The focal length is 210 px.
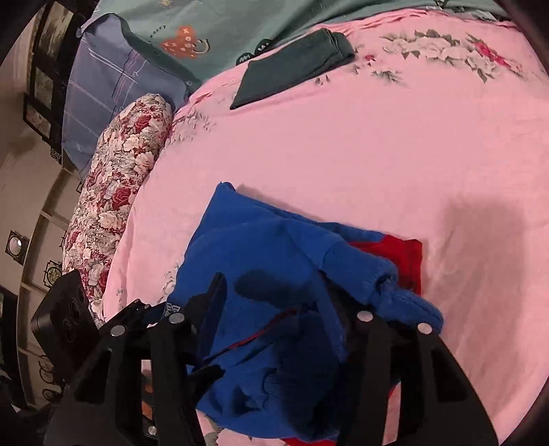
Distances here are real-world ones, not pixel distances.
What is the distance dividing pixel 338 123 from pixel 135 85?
0.842 meters

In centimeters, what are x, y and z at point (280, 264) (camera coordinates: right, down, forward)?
(0.6, 2.8, 14.1)

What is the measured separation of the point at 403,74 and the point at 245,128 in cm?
26.3

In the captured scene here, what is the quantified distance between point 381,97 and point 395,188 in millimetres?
132

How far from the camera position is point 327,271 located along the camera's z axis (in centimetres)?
10.4

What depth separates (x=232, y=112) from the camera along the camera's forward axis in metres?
0.393

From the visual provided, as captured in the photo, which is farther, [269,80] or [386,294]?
[269,80]

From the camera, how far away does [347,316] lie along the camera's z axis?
7.5 centimetres

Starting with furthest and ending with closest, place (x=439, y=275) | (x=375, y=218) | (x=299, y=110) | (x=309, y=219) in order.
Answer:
(x=299, y=110) > (x=309, y=219) > (x=375, y=218) > (x=439, y=275)

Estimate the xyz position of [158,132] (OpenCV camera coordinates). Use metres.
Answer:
(-0.396, -0.318, 0.611)

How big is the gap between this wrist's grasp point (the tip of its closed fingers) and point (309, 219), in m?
0.074

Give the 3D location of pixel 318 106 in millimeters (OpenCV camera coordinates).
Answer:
(63, -157, 247)

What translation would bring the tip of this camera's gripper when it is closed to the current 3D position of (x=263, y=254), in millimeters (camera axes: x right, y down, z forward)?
(-7, -15, 21)

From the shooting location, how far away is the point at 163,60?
0.503 m

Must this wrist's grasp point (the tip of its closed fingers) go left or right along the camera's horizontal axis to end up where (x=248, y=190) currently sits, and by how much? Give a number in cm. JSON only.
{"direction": "left", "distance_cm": 2.9}

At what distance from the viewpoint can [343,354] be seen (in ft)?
0.203

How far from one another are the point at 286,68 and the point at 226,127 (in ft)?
0.549

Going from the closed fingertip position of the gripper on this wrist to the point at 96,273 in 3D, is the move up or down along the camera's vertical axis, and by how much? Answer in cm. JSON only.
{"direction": "down", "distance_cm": 10.3}

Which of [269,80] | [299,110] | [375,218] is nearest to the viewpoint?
[375,218]

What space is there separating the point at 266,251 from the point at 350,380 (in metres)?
0.109

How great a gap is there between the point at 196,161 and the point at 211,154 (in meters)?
0.049

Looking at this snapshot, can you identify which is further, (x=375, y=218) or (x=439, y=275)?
(x=375, y=218)

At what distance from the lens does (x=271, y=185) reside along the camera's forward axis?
0.756ft

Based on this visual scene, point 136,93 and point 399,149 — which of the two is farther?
point 136,93

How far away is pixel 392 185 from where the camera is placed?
0.149 metres

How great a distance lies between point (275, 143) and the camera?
0.861ft

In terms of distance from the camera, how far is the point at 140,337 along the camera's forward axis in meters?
0.066
